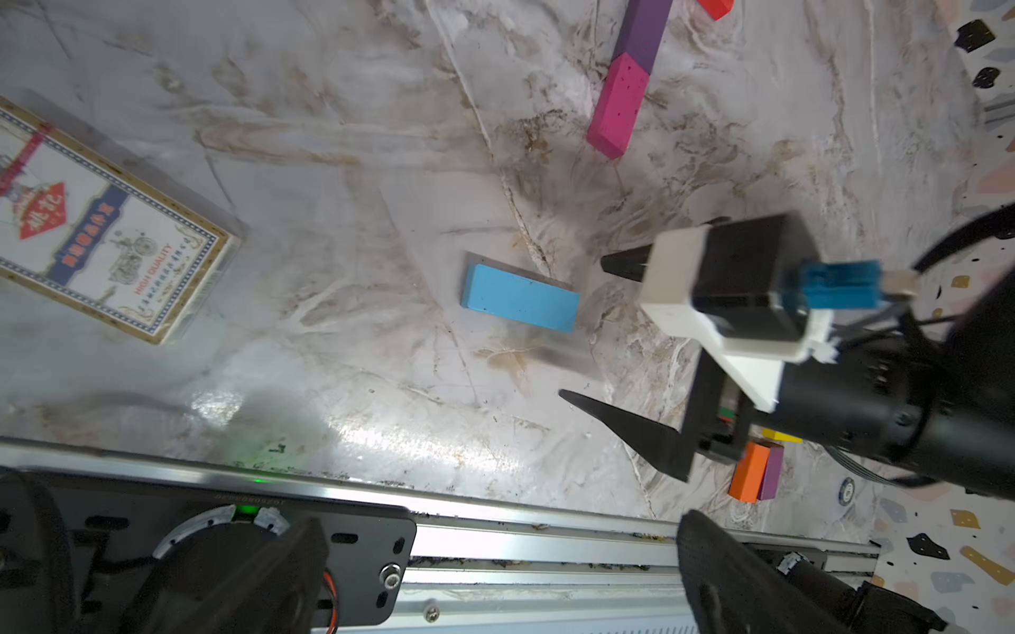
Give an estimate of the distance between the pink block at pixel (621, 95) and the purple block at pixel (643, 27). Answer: Approximately 2.1 in.
